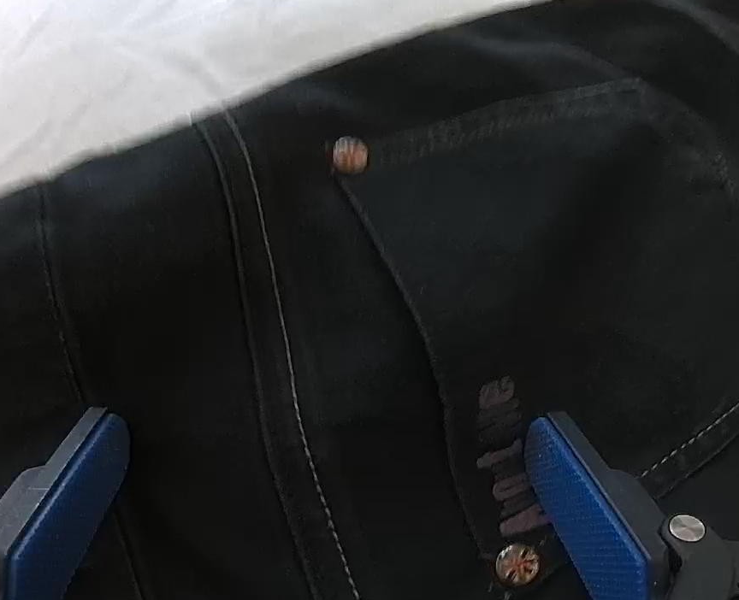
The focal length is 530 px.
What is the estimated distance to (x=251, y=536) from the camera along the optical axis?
10.8cm

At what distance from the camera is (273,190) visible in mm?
134

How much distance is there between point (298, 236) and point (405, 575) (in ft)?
0.28

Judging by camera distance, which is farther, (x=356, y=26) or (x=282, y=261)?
(x=356, y=26)

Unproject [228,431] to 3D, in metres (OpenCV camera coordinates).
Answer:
(-0.032, 0.030, 0.115)

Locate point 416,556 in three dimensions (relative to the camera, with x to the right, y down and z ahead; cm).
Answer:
(1.1, 5.8, 10.9)

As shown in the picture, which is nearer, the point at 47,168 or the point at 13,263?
the point at 13,263

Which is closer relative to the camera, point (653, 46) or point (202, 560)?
point (202, 560)

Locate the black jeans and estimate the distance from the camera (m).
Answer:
[511, 276], 0.132 m

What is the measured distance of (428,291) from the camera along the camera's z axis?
0.423 feet

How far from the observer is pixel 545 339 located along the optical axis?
0.13 m

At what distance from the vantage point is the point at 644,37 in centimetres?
17.4

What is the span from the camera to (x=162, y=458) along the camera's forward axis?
11.3cm

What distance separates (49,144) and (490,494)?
0.19 m

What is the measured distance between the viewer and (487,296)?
129mm

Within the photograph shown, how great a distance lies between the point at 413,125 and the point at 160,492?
0.12 meters

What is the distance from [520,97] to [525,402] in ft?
0.31

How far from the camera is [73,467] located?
0.281 feet
